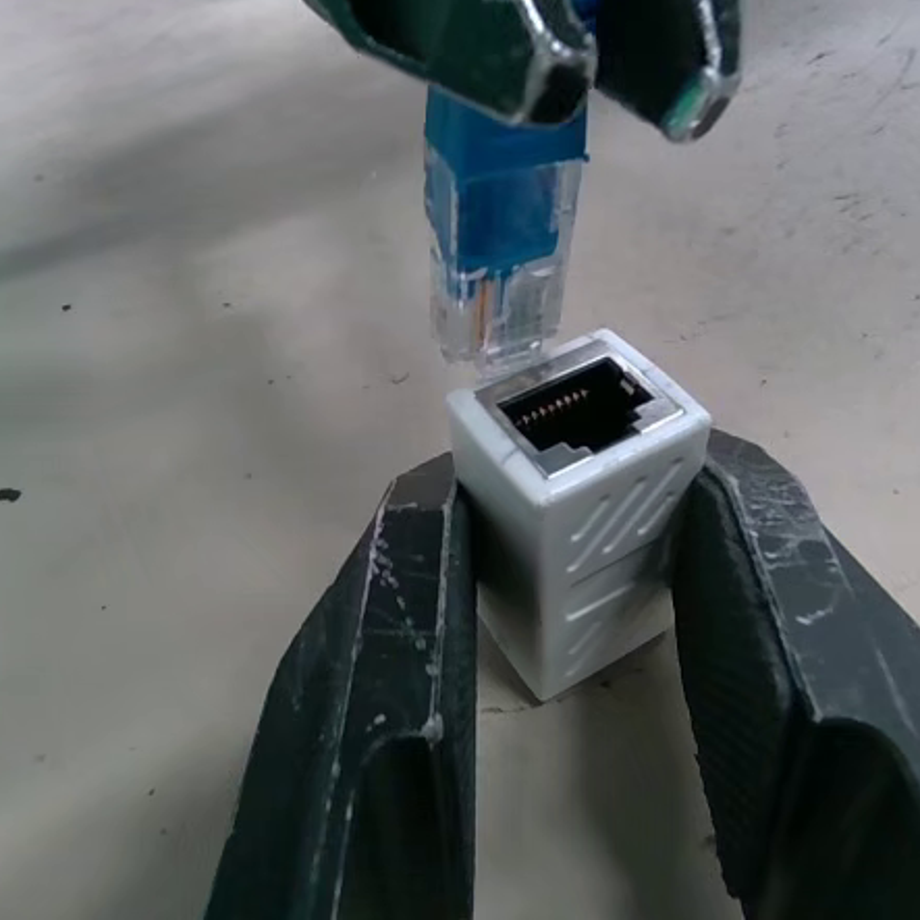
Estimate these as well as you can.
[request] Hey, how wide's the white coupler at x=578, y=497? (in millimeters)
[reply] Roughly 24mm.
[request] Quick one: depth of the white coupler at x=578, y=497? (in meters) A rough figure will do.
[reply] Around 0.07m.
